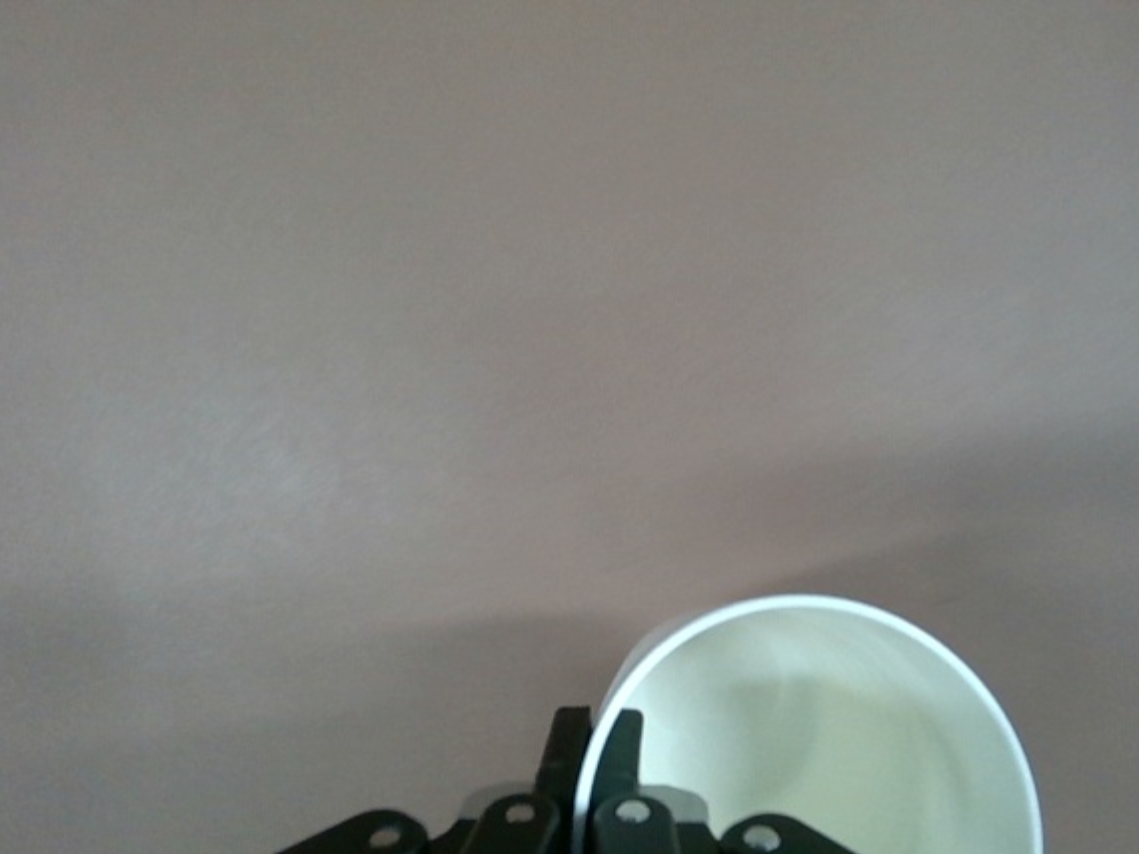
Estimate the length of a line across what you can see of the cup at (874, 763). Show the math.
True size ≈ 8.5 cm
Opposite edges: (598, 719), (1034, 789)
Size in the image = √((1034 − 598)² + (789 − 719)²) = 442 px
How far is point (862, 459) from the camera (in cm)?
26.3
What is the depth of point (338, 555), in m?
0.257
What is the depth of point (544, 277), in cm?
25.9
